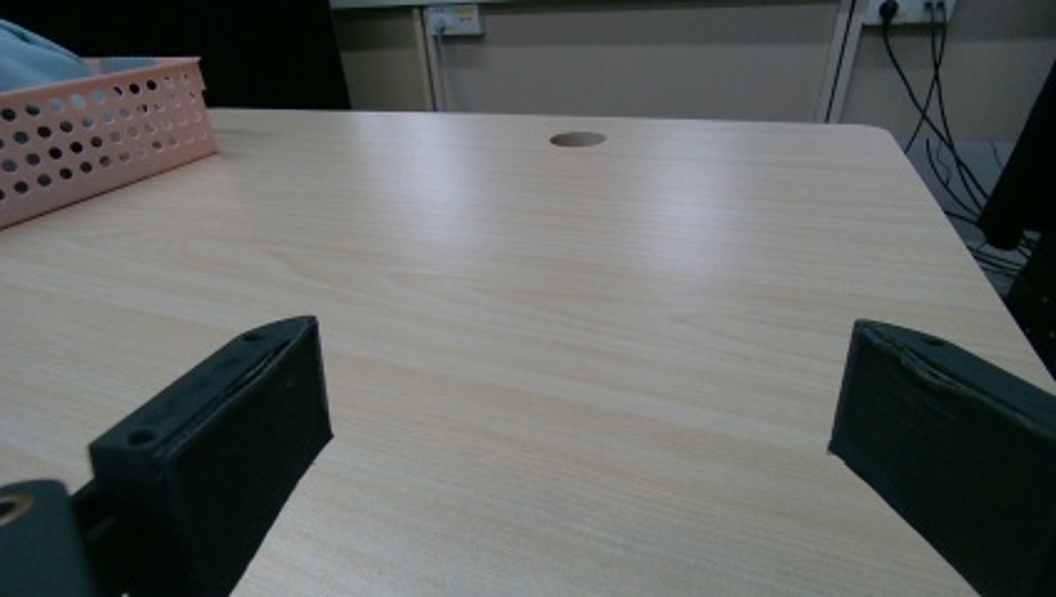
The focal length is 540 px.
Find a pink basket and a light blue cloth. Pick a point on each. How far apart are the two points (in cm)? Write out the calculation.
Pink basket: at (98, 130), depth: about 41.7 cm
Light blue cloth: at (38, 63), depth: about 41.3 cm
Gap in the image plane: about 6.5 cm
Depth gap = 41.7 - 41.3 = 0.4 cm
Total distance = sqrt(gap in the image plane^2 + depth gap^2) = sqrt(6.5^2 + 0.4^2) = 6.5 cm
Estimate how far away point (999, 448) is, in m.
0.065
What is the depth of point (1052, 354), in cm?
107.6
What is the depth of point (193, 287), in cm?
28.7
